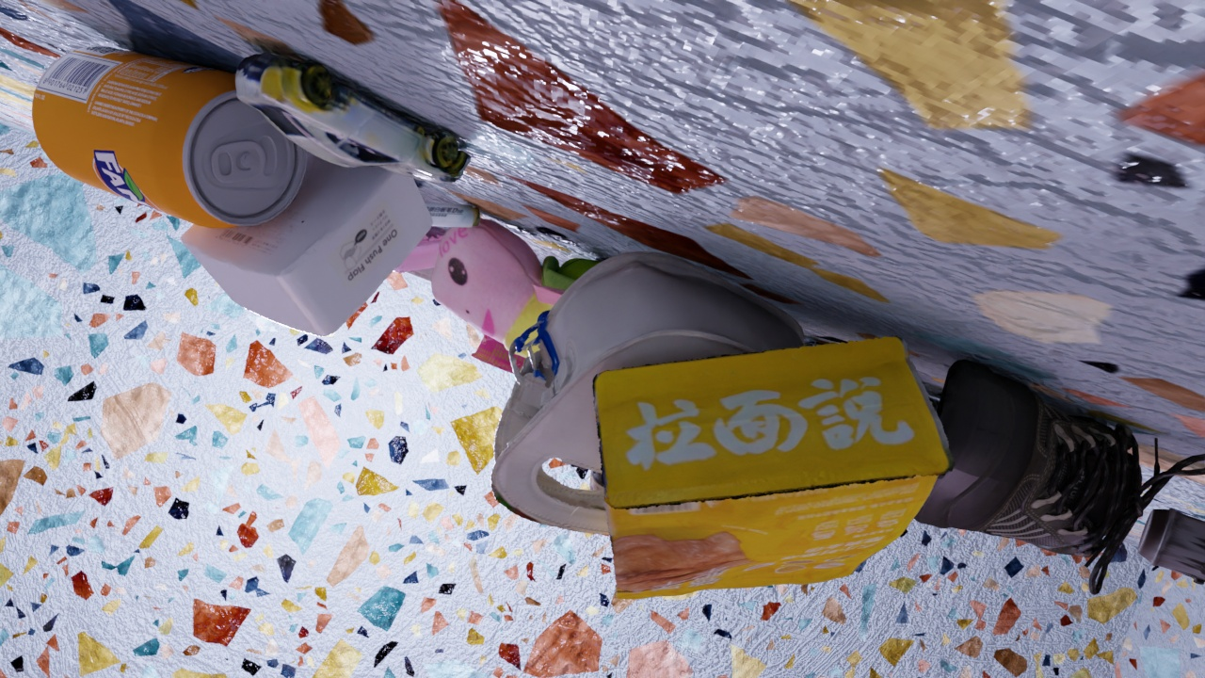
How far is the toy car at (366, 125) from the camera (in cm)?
38.5
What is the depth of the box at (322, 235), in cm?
50.1
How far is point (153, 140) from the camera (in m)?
0.42
